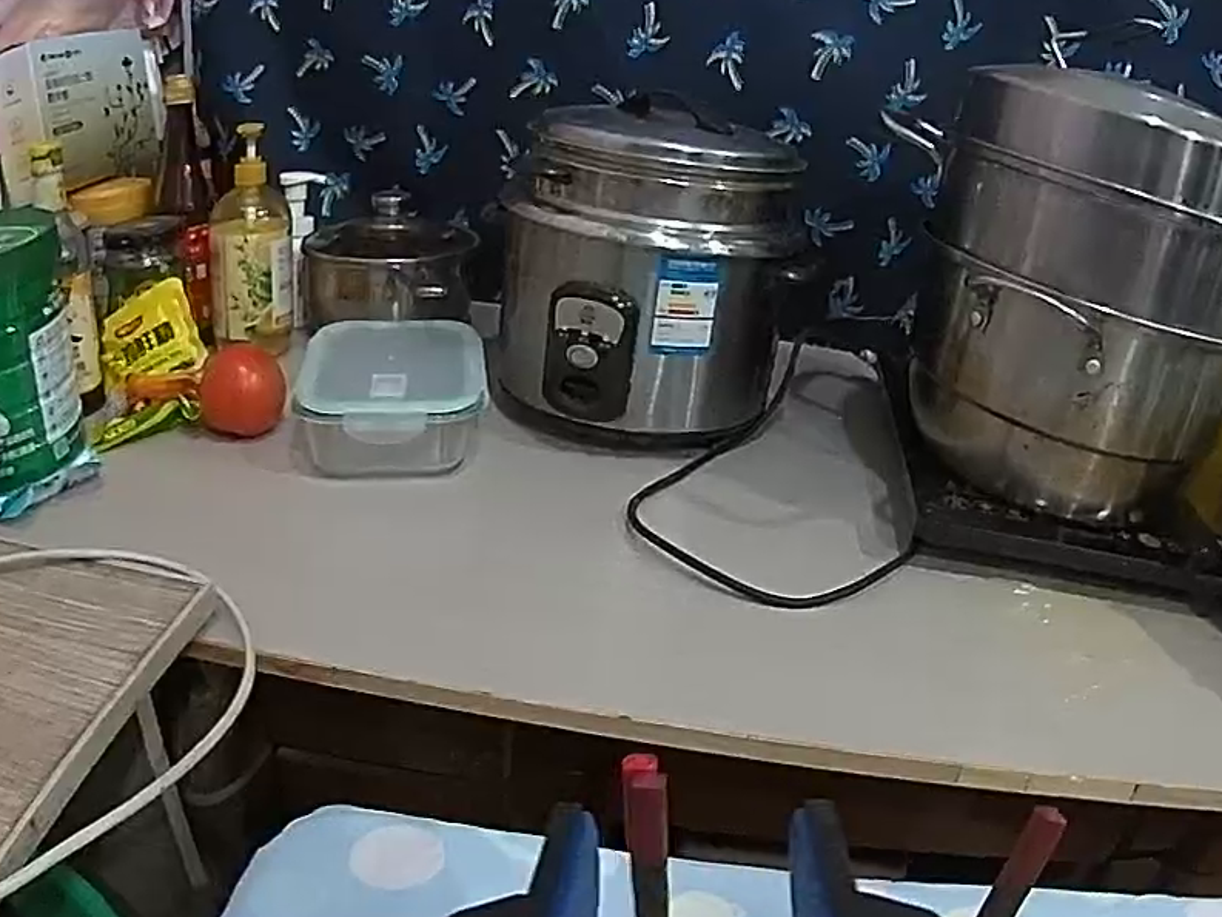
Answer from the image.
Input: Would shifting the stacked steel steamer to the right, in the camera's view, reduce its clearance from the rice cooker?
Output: No.
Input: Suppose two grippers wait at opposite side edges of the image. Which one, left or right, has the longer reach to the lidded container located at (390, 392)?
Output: Right.
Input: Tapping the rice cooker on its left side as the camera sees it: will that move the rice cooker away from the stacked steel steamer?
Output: No.
